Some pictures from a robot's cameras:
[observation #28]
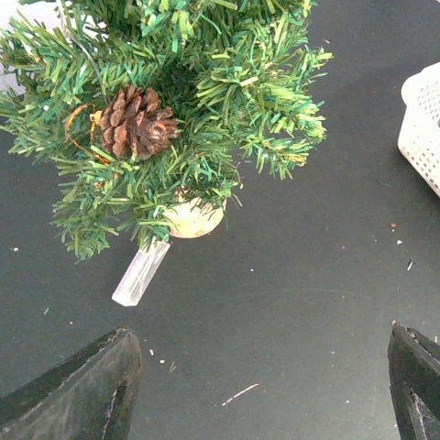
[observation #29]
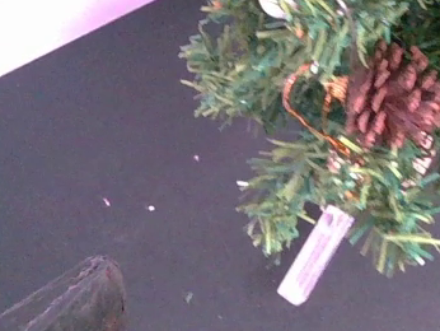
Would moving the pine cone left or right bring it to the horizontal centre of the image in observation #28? right
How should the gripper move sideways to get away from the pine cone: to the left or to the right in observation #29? left
